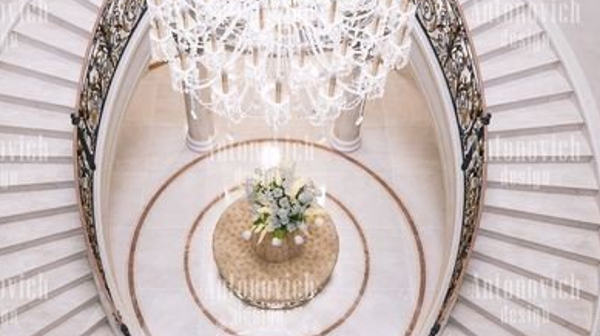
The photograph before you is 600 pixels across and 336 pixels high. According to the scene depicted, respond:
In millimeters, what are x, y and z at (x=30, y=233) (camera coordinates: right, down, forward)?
(-3027, 736, 7091)

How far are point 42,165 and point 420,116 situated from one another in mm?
6065

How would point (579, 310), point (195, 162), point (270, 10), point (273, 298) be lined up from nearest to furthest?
point (270, 10) → point (579, 310) → point (273, 298) → point (195, 162)

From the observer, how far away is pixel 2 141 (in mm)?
7378

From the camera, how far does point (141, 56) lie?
26.8 feet

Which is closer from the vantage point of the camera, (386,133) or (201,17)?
(201,17)

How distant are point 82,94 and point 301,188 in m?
2.78

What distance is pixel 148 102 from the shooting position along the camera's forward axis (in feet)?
35.2

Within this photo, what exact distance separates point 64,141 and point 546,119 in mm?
5763

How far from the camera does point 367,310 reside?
28.1 ft

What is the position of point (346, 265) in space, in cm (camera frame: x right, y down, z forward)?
(63, 135, 898)

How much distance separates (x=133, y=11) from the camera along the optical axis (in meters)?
7.71

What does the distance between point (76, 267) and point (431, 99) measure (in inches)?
187

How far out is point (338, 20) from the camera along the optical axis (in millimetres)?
4776

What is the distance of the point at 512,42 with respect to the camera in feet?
27.3

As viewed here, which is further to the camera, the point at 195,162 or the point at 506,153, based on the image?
the point at 195,162

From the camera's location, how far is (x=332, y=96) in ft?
19.0

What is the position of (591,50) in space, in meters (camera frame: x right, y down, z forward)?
(3.43, -1.39, 7.87)

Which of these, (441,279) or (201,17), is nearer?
(201,17)

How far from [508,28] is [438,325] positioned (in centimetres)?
391

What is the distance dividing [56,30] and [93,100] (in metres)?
1.46

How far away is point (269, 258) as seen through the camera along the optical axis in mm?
8458

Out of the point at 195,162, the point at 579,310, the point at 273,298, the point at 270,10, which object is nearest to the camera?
the point at 270,10
